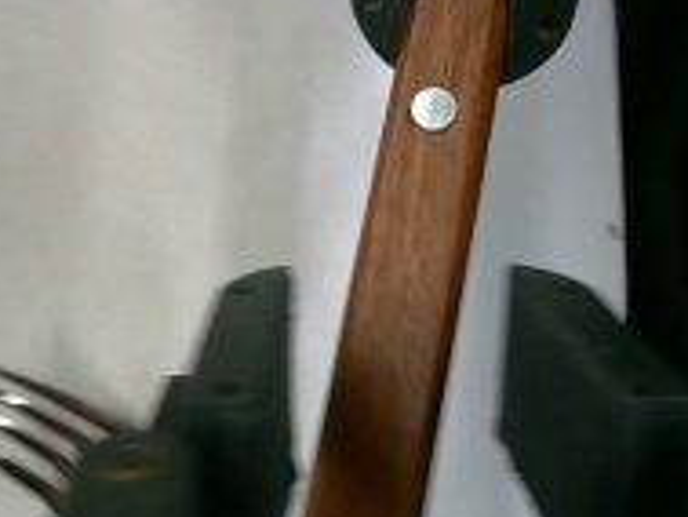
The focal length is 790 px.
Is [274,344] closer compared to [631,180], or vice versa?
[274,344]

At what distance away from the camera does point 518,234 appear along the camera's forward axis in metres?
0.166

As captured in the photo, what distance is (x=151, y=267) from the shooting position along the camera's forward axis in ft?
0.553

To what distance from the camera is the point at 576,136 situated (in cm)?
16.9

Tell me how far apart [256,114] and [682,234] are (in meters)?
0.103

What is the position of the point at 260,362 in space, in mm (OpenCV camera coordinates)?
(-9, 11, 80)

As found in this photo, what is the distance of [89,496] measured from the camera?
0.211 ft

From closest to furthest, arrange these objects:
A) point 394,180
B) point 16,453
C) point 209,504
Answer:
point 209,504, point 394,180, point 16,453

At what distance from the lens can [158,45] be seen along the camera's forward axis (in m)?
0.176

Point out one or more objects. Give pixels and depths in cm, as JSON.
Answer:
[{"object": "fork", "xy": [16, 424], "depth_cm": 16.5}]

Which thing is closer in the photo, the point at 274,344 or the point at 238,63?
the point at 274,344

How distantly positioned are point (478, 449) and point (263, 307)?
8.4 centimetres

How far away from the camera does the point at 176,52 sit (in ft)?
0.576

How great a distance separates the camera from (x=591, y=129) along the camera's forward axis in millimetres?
169

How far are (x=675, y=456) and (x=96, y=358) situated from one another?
0.412 feet

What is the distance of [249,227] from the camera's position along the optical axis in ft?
0.554

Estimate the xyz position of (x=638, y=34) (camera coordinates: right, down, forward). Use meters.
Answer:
(0.071, -0.054, 0.193)

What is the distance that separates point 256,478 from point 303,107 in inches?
4.42
